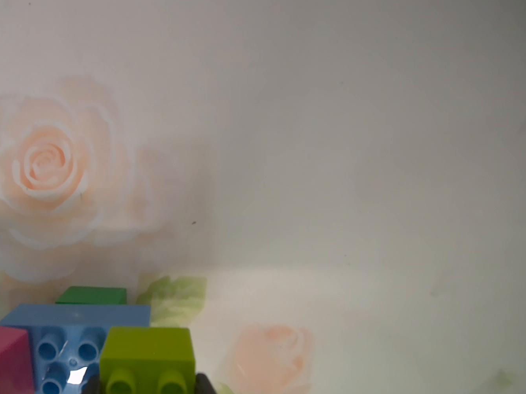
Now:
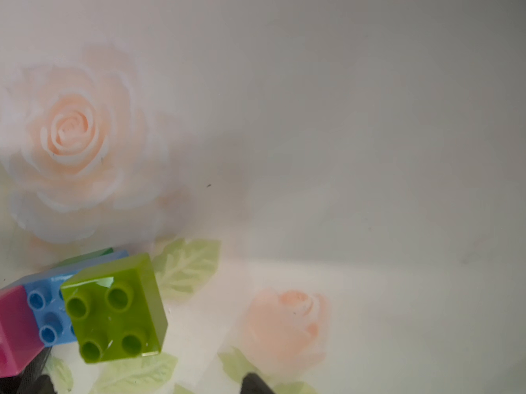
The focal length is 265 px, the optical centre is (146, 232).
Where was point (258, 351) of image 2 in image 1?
[245, 386]
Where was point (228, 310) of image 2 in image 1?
[215, 346]
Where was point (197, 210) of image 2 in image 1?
[182, 248]
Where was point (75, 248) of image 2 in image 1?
[53, 288]
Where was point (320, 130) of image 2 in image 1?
[300, 170]
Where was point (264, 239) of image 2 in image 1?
[249, 276]
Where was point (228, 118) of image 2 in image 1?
[212, 155]
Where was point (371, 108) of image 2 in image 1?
[347, 151]
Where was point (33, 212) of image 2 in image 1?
[4, 249]
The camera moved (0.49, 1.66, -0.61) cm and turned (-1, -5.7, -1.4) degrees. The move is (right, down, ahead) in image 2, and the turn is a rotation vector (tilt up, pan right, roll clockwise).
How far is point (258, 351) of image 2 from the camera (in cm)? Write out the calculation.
In image 1: (245, 386)
Lens distortion: small, but non-square pixels can throw off triangulation
Depth ~ 14.8 cm
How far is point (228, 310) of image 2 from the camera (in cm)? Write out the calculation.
In image 1: (215, 346)
Lens distortion: small, but non-square pixels can throw off triangulation
Depth ~ 14.8 cm
